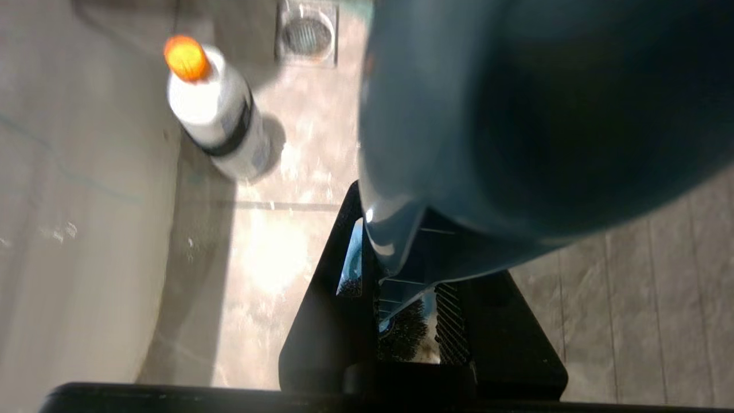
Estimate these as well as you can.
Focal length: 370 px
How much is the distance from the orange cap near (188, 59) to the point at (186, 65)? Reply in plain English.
About 0.5 cm.
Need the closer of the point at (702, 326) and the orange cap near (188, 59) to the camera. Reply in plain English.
That's the orange cap near (188, 59).
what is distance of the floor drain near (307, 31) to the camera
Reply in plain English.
I'd estimate 60.6 cm.
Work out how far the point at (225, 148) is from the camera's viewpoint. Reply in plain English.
Close to 40.4 cm.
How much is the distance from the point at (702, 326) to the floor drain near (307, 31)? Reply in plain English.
About 80.3 cm apart.
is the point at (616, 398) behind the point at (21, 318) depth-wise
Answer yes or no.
yes
